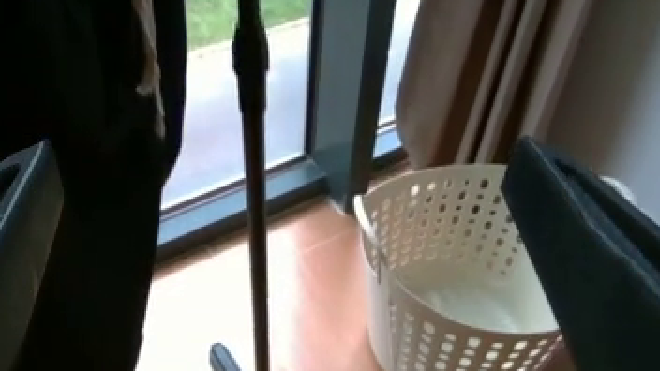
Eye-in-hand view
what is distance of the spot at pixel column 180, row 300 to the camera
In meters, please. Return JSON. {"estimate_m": 1.320}
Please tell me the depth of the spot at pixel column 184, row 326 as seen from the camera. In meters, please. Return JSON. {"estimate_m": 1.272}
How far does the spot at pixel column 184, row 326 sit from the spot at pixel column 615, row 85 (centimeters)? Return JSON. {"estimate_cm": 105.9}
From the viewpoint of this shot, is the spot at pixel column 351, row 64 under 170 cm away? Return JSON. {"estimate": true}
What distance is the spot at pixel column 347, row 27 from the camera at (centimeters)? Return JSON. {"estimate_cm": 127.9}
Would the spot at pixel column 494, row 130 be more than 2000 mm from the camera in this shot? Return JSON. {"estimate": false}
